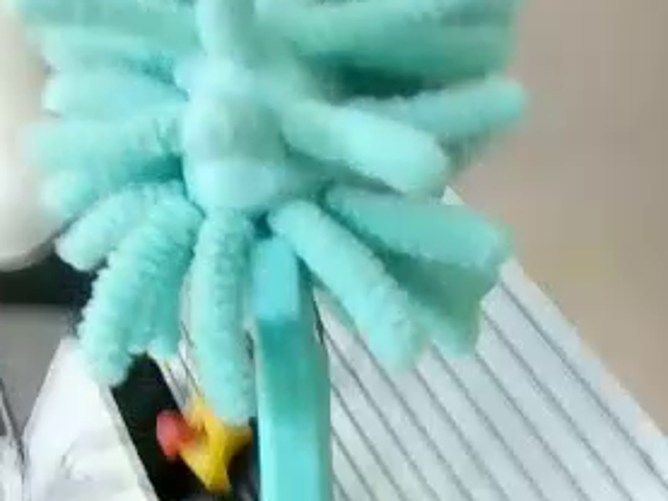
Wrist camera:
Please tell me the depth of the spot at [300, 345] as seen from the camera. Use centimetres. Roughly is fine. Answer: It's about 11 cm away.
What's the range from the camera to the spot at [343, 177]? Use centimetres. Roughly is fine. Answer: The camera is 11 cm from the spot at [343, 177].
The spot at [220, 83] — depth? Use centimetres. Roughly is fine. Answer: The depth is 10 cm.
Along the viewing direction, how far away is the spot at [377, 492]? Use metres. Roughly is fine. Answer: Estimated at 0.76 m.
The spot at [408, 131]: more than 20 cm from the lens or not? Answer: nope
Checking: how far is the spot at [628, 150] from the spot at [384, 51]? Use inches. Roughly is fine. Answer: About 17 in apart.
